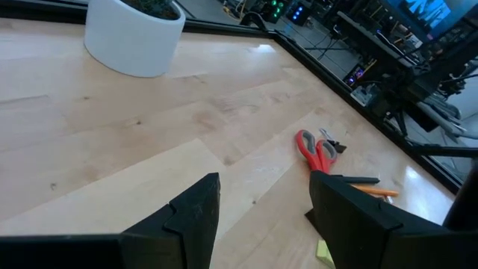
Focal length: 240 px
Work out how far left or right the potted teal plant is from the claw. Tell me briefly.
About 118 mm to the left, I think.

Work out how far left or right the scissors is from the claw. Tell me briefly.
About 102 mm to the right, I think.

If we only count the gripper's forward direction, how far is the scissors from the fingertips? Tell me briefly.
Still 224 mm.

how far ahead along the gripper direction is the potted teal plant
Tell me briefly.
Something like 163 mm.

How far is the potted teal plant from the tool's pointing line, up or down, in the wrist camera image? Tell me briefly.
Offset is 74 mm up.

